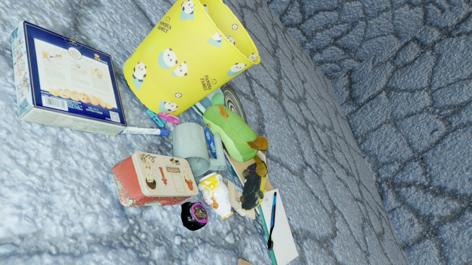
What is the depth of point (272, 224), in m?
0.94
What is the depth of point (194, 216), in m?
0.70
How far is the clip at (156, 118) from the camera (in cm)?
80.2
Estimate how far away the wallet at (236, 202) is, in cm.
91.1
